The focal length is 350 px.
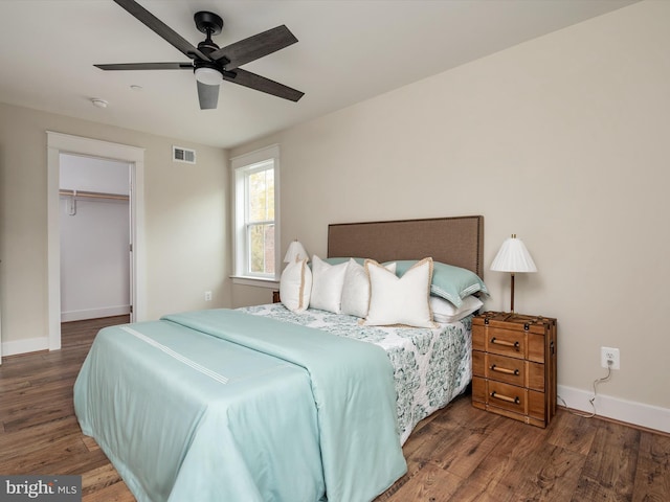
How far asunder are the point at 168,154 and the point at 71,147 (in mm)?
1022

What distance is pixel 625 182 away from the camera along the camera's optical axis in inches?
81.7

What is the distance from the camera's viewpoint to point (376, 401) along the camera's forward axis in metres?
1.61

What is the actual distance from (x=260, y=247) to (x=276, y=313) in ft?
7.44

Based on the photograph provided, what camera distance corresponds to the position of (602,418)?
7.01 ft

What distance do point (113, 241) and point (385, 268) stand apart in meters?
5.03

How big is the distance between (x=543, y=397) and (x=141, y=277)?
4300mm

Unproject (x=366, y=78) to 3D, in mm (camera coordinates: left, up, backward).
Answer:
(-267, 1441, -2936)

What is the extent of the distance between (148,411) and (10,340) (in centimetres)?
326

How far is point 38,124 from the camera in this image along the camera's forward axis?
362 cm

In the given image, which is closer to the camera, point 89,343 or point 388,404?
point 388,404

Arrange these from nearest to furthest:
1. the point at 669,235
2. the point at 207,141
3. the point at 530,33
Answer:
the point at 669,235 < the point at 530,33 < the point at 207,141

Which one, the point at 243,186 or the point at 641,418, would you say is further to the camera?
the point at 243,186

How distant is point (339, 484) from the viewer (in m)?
1.37

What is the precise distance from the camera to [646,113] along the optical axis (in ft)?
6.61

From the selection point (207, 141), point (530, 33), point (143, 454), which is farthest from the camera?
point (207, 141)

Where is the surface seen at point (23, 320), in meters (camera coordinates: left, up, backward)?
(3.19, -0.71, -3.60)

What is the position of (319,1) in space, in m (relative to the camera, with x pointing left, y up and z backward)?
(0.09, 1.42, -2.00)

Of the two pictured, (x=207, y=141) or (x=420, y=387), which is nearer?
(x=420, y=387)

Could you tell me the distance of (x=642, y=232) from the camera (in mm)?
2027

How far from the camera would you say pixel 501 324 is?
2.19m

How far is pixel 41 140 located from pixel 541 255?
478cm

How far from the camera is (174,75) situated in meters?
2.84
